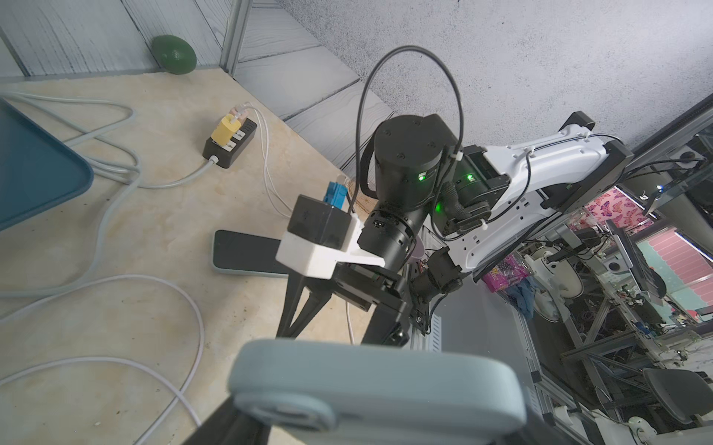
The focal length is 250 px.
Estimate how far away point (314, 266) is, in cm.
15.3
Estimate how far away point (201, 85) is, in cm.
57.7
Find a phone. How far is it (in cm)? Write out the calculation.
Position in the image: (243, 254)
Endpoints: (249, 274), (253, 235)
Apparent span = √((253 − 249)² + (274 − 235)²) = 39 px
True span ≈ 6.7 cm
Distance from the camera = focal length × true span / apparent span = 250 × 6.7 / 39 = 42.9 cm
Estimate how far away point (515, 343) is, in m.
0.78
